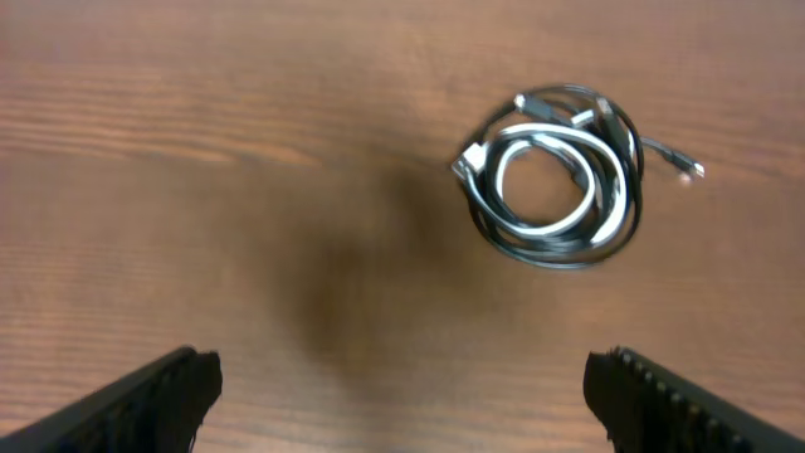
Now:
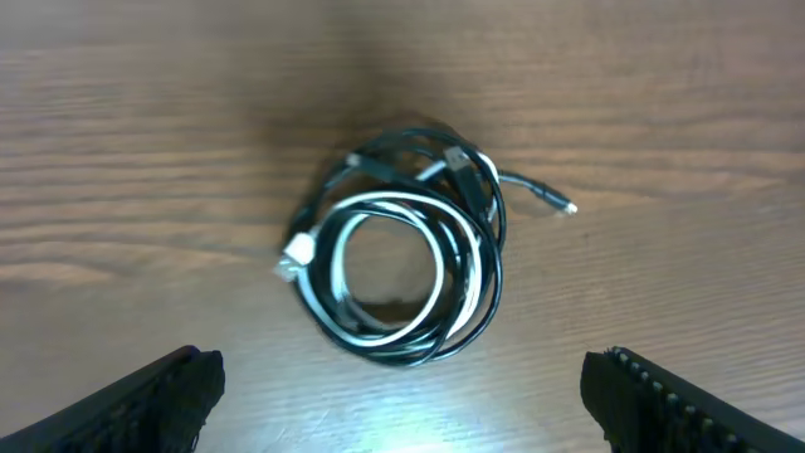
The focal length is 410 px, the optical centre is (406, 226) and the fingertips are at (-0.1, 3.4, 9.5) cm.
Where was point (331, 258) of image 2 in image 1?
[496, 171]
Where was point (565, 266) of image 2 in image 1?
[693, 219]
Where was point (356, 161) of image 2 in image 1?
[522, 99]
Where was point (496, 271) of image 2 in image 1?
[636, 198]
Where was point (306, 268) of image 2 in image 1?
[473, 176]
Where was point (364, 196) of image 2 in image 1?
[528, 127]
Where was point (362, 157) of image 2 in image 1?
[527, 98]
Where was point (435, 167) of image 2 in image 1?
[585, 115]
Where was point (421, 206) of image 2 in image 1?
[577, 141]
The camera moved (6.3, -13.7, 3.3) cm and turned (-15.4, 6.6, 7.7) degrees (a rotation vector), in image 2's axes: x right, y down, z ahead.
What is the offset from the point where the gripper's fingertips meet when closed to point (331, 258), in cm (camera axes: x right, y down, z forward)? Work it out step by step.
In image 1: (496, 171)
Lens distortion: small
With the camera's turn undone = (496, 171) rotated by (15.4, -6.6, -7.7) degrees = (436, 45)
Disparity in y = 45 - 258 = -213 px
Pixels from centre = 45 - 226 = -181 px
Depth = (focal length * move down - pixels from centre * move ahead) / disparity = (410 * (-13.7) - (-181) * 3.3) / (-213) = (-5617 - (-597.3)) / (-213) = -5019.7 / (-213) = 23.6 cm
Right of the camera = (x - centre x) * depth / focal length = (331 - 406) * 23.6 / 410 = -4.3 cm
Down from the camera = (y - centre y) * depth / focal length = (258 - 226) * 23.6 / 410 = 1.8 cm
From the fingertips = (right, down, depth) - fingertips = (-4.3, 1.8, 23.6) - (-0.1, 3.4, 9.5) = (-4.2, -1.6, 14.1) cm
Would closing now pinch that exact spot? no
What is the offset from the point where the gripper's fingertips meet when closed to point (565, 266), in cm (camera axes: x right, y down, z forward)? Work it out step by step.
In image 1: (693, 219)
Lens distortion: small
With the camera's turn undone = (693, 219) rotated by (15.4, -6.6, -7.7) degrees = (630, 75)
Disparity in y = 75 - 266 = -191 px
Pixels from centre = 75 - 226 = -151 px
Depth = (focal length * move down - pixels from centre * move ahead) / disparity = (410 * (-13.7) - (-151) * 3.3) / (-191) = (-5617 - (-498.3)) / (-191) = -5118.7 / (-191) = 26.8 cm
Right of the camera = (x - centre x) * depth / focal length = (565 - 406) * 26.8 / 410 = 10.4 cm
Down from the camera = (y - centre y) * depth / focal length = (266 - 226) * 26.8 / 410 = 2.6 cm
From the fingertips = (right, down, depth) - fingertips = (10.4, 2.6, 26.8) - (-0.1, 3.4, 9.5) = (10.5, -0.8, 17.3) cm
Would closing now pinch that exact spot? no
